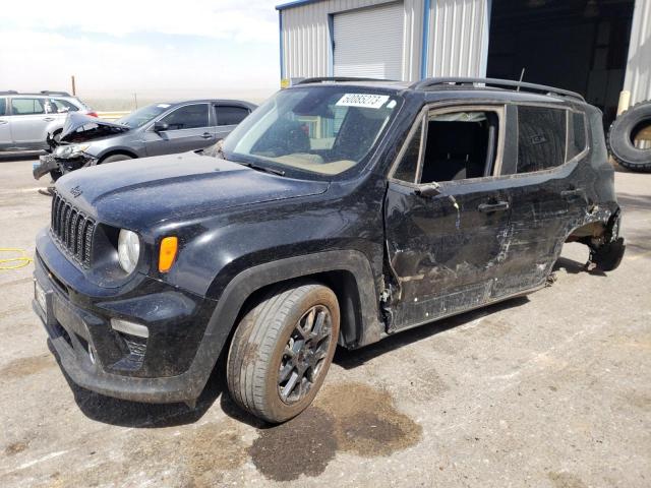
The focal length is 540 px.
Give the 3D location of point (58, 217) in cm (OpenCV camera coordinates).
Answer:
(-156, -16, 317)

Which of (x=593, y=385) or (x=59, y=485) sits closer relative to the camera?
(x=59, y=485)

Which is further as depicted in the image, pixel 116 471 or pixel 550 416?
pixel 550 416

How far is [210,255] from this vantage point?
243 cm

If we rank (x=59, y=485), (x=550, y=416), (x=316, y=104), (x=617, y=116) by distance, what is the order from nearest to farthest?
(x=59, y=485), (x=550, y=416), (x=316, y=104), (x=617, y=116)

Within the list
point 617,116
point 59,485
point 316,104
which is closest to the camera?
point 59,485

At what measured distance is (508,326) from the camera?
4207mm

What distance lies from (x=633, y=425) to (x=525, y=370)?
2.33 ft

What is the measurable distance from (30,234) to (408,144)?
541 cm

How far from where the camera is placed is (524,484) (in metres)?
2.49

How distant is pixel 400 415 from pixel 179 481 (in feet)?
3.99

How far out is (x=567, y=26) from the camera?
87.0 ft

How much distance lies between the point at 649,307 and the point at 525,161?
1.89 metres

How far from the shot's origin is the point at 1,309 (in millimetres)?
4363

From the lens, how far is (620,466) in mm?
2633

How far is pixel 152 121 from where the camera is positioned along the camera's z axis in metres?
9.02

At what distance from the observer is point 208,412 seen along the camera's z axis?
9.85 feet

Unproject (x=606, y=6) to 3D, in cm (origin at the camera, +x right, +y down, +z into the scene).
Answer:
(1136, -959, 2197)

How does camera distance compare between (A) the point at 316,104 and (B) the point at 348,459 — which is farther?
(A) the point at 316,104

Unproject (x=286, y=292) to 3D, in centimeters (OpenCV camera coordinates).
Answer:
(-20, 24, 273)

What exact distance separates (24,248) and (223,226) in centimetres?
458

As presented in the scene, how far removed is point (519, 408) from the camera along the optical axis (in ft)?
10.2

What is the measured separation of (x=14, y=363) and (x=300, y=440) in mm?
2016
